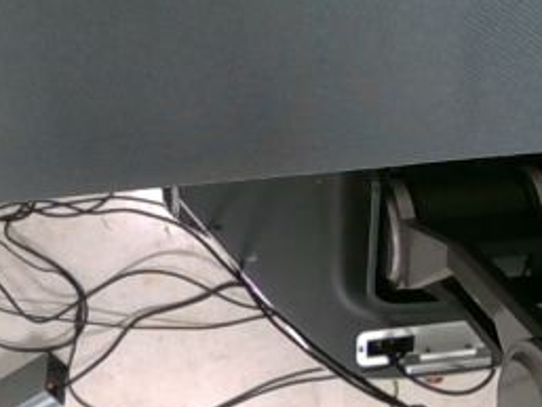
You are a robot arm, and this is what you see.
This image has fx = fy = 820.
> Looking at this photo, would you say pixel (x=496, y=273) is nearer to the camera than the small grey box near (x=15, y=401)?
Yes
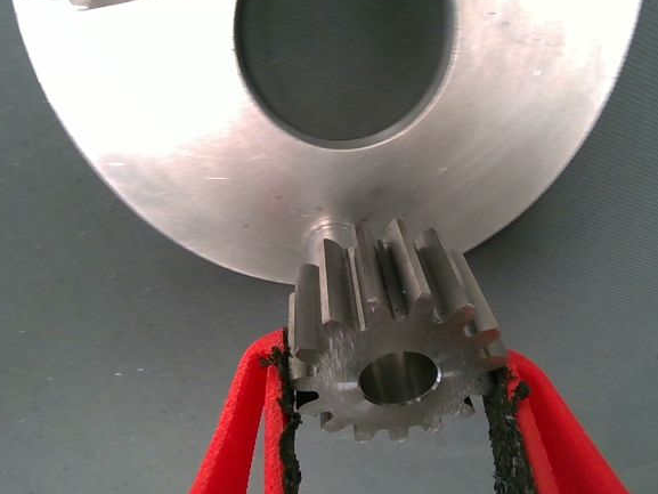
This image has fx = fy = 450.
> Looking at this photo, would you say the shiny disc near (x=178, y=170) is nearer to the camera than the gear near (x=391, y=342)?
No
